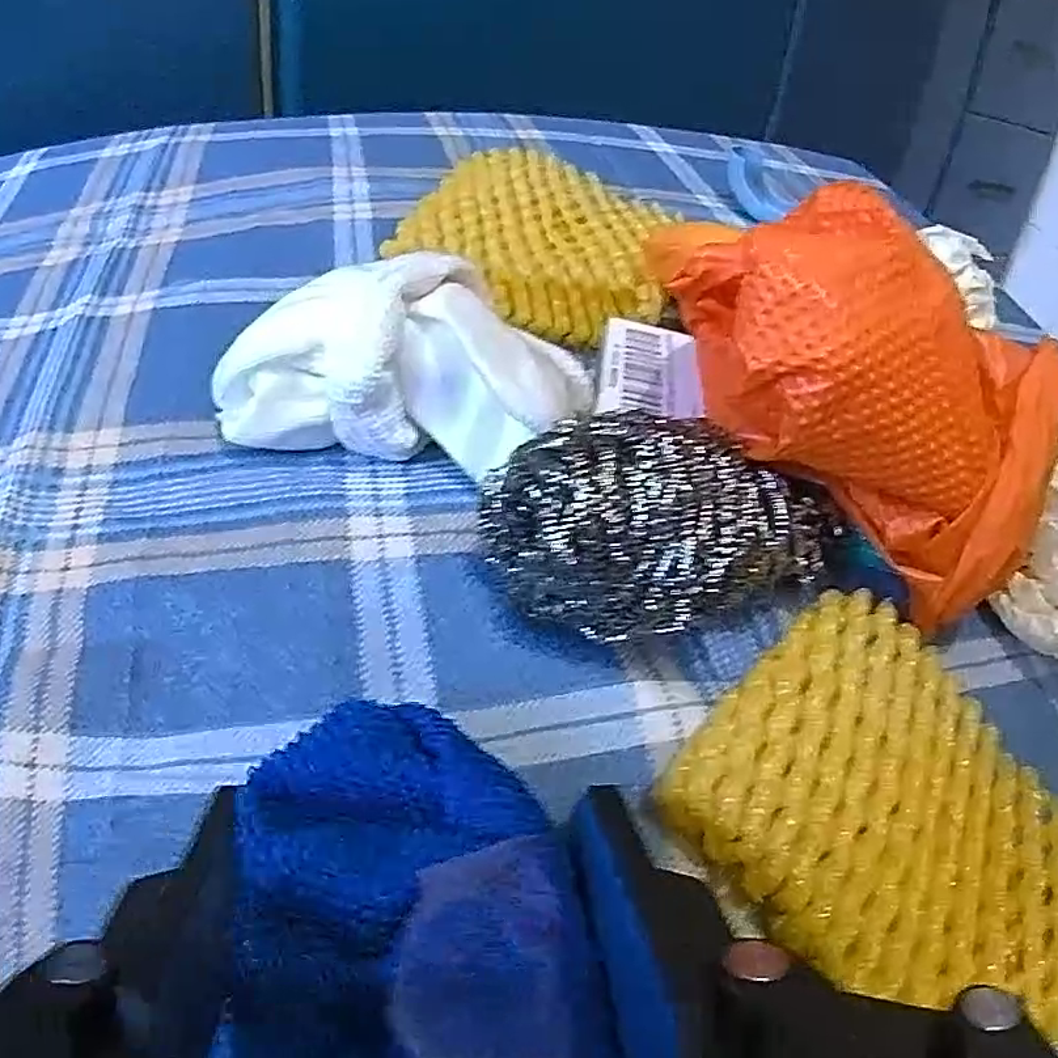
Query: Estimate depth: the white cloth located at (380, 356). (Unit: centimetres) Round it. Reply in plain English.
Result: The range from the camera to the white cloth located at (380, 356) is 16 cm.
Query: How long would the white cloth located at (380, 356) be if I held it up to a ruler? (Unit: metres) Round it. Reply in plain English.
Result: The longest side of the white cloth located at (380, 356) is approximately 0.08 m.
